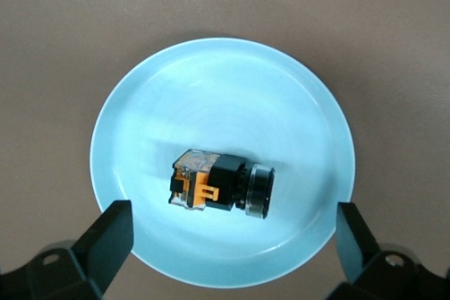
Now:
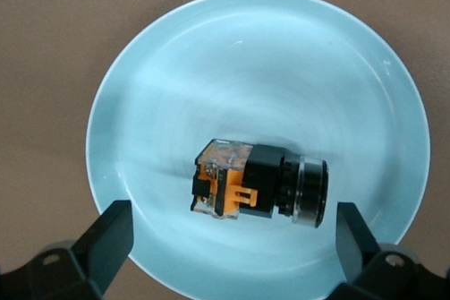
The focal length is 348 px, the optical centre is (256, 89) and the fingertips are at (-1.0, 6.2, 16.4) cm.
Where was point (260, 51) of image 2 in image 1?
[226, 82]
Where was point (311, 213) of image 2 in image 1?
[259, 207]
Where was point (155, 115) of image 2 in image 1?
[144, 130]
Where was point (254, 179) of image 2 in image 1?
[216, 180]
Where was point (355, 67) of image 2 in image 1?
[300, 96]
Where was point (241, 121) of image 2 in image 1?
[212, 135]
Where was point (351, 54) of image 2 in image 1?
[296, 86]
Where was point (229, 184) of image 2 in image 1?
[197, 183]
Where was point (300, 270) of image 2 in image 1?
[256, 256]
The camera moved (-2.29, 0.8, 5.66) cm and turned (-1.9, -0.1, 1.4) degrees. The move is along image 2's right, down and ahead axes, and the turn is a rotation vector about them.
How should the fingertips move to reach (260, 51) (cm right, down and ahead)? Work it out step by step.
Same point in image 1: (226, 82)
Lens distortion: small
With the camera's turn undone = (226, 82) rotated by (1.9, 0.1, -1.4) degrees = (226, 71)
Disparity in x = 226 - 260 = -34 px
Pixels from centre = 226 - 256 = -30 px
Depth = (focal length × move right - pixels from centre × move ahead) / disparity = (348 × (-2.29) - (-30) × 5.66) / (-34) = (-796.92 - (-169.8)) / (-34) = -627.12 / (-34) = 18.4 cm
Right of the camera = (x - centre x) × depth / focal length = (260 - 256) × 18.4 / 348 = 0.2 cm
Down from the camera = (y - centre y) × depth / focal length = (51 - 89) × 18.4 / 348 = -2.0 cm
Offset = (right, down, depth) - fingertips = (0.2, -2.0, 18.4) - (-1.0, 6.2, 16.4) = (1.2, -8.2, 2.0) cm
Would the fingertips close on that exact spot? no
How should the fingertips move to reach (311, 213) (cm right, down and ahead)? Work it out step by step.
Same point in image 1: (259, 207)
Lens distortion: small
With the camera's turn undone = (259, 207) rotated by (1.9, 0.1, -1.4) degrees = (262, 194)
Disparity in x = 262 - 311 = -49 px
Pixels from centre = 262 - 256 = 6 px
Depth = (focal length × move right - pixels from centre × move ahead) / disparity = (348 × (-2.29) - 6 × 5.66) / (-49) = (-796.92 - 33.96) / (-49) = -830.88 / (-49) = 17.0 cm
Right of the camera = (x - centre x) × depth / focal length = (311 - 256) × 17.0 / 348 = 2.7 cm
Down from the camera = (y - centre y) × depth / focal length = (213 - 89) × 17.0 / 348 = 6.1 cm
Offset = (right, down, depth) - fingertips = (2.7, 6.1, 17.0) - (-1.0, 6.2, 16.4) = (3.7, -0.1, 0.6) cm
Would the fingertips close on that exact spot? maybe
